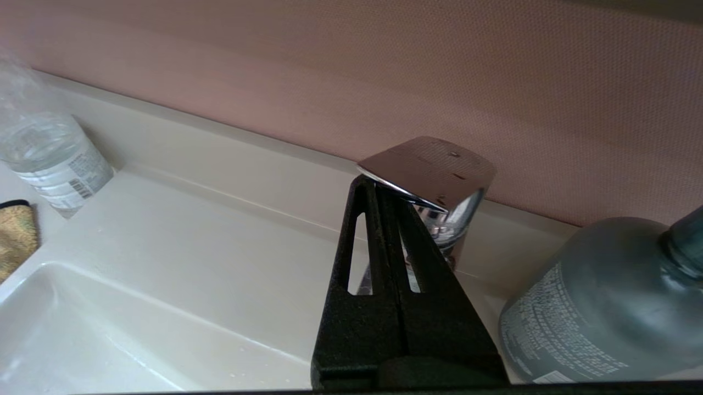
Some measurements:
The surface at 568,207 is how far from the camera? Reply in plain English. Along the camera's viewing axis, the surface at 568,207 is 233 mm out.
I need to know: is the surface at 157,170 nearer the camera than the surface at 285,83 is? No
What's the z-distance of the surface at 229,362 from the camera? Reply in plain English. The estimated depth of the surface at 229,362 from the camera is 287 mm.
